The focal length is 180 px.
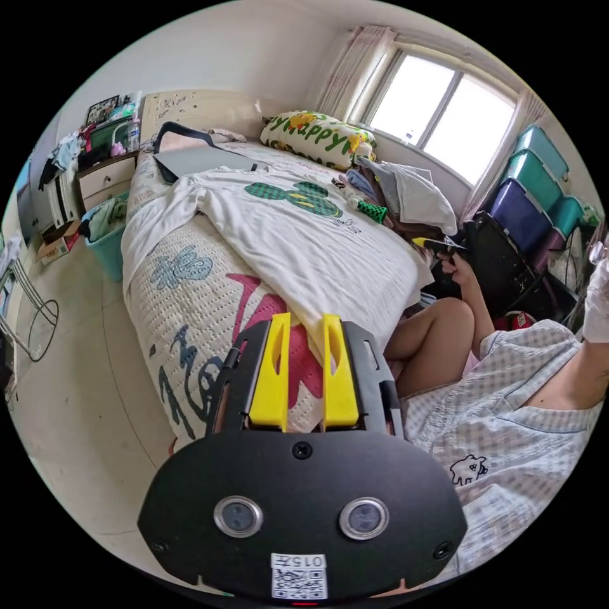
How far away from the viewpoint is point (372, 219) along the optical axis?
0.466 metres

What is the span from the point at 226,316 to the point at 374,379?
144 mm

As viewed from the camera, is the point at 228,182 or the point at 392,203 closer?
the point at 228,182

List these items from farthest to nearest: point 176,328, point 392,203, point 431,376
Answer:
point 392,203 > point 431,376 > point 176,328

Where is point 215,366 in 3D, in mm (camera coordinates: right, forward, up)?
(-79, 136, -47)

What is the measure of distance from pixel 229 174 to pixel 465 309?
753 millimetres

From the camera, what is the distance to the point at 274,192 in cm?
37.4

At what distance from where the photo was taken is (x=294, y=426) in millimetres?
135

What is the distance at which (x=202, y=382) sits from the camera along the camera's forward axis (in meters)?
0.130

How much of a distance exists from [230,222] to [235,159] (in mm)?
655

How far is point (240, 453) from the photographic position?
0.043 meters

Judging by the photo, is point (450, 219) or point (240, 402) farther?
point (450, 219)

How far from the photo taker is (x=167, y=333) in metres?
0.144

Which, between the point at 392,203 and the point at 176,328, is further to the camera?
the point at 392,203

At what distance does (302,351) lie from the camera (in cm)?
16.6

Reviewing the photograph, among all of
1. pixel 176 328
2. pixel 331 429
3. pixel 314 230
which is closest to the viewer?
pixel 331 429

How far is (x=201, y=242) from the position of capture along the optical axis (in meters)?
0.218

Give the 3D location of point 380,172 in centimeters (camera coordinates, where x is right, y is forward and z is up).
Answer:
(26.4, 49.3, 49.9)

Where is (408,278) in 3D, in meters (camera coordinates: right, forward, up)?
(0.210, 0.333, 0.069)

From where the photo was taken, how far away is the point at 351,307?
21.7 centimetres

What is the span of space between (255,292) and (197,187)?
13.11 inches

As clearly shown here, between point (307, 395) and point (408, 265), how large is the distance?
37.2cm

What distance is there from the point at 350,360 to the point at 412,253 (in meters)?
0.467
